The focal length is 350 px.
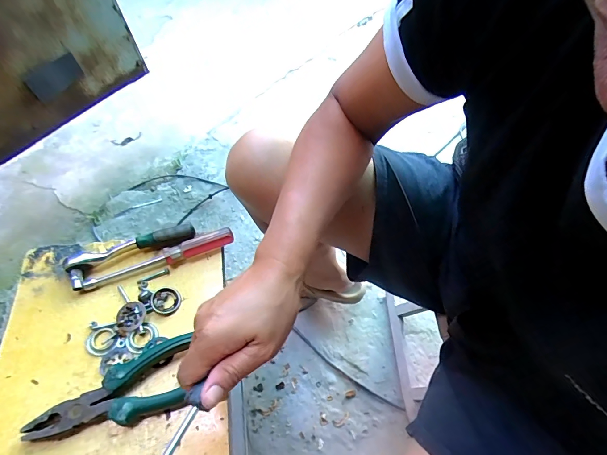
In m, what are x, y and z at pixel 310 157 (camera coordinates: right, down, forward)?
(0.008, -0.072, 0.357)

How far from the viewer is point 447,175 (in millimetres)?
476

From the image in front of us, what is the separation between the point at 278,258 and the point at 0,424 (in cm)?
31.0

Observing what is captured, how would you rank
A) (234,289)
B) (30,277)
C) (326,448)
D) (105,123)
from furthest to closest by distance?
(105,123) → (326,448) → (30,277) → (234,289)

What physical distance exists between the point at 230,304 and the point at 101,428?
0.642 ft

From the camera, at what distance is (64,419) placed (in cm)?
32.4

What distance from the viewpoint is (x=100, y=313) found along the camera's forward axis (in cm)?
39.5

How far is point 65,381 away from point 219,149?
0.854 m

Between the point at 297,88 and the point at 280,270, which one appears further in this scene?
the point at 297,88

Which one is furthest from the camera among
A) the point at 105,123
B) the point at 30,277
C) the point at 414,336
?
the point at 105,123

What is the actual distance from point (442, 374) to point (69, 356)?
425 millimetres

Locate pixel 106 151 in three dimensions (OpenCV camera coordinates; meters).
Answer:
(-0.635, -0.245, 1.118)

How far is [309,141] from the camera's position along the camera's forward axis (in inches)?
14.48

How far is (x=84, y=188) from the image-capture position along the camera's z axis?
1.073 m

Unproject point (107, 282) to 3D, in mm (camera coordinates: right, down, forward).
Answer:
(-233, 65, 411)

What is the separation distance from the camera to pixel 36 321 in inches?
15.16

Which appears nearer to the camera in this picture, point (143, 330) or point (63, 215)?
point (143, 330)

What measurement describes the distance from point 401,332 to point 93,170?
1.023 meters

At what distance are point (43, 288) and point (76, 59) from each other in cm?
73.2

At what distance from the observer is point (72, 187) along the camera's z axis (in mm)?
1063

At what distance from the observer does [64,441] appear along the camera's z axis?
32.7cm

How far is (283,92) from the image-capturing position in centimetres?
130.3

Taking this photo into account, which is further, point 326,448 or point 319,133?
point 326,448
